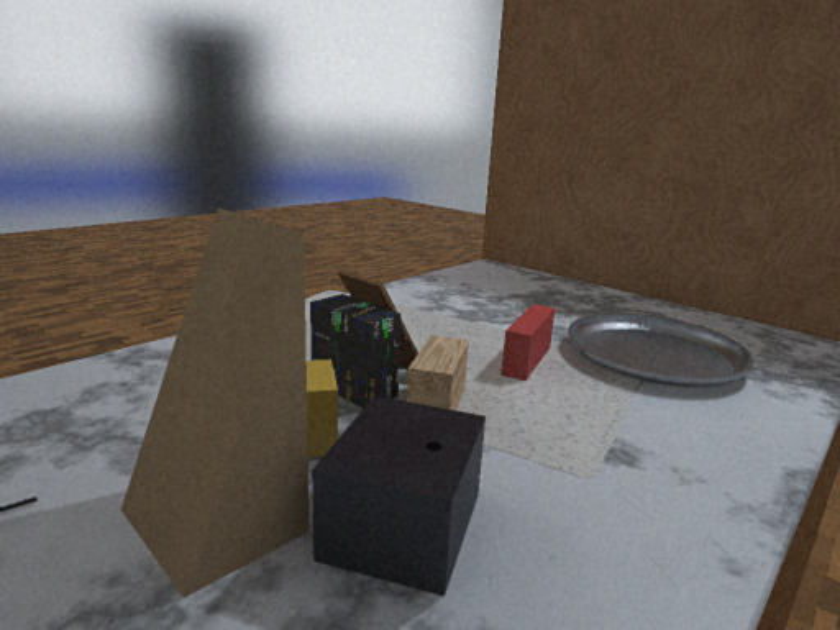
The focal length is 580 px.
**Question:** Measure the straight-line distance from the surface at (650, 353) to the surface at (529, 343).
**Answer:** about 17.3 cm

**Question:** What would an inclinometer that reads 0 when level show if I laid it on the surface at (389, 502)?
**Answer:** about 90 deg

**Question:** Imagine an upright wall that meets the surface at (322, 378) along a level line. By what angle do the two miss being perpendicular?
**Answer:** about 0 deg

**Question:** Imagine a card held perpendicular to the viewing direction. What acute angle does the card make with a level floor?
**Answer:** about 71 deg

